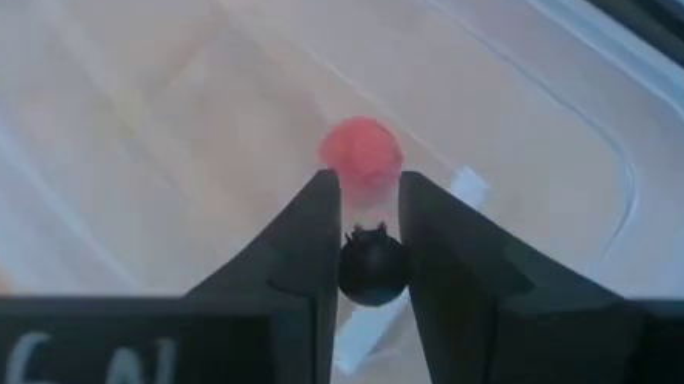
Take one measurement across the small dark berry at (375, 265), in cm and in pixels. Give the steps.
Real size ≈ 1.4 cm
Edges: (375, 229), (375, 306)
Apparent size = 306 - 229 = 77 px
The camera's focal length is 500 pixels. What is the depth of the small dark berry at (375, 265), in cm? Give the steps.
Depth = focal length · real size / apparent size = 500 · 1.4 / 77 = 9.1 cm
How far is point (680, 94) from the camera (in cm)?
18.0
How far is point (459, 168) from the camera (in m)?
0.179
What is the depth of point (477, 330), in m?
0.063
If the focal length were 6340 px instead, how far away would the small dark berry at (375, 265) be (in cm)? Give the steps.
Depth = focal length · real size / apparent size = 6340 · 1.4 / 77 = 115.3 cm
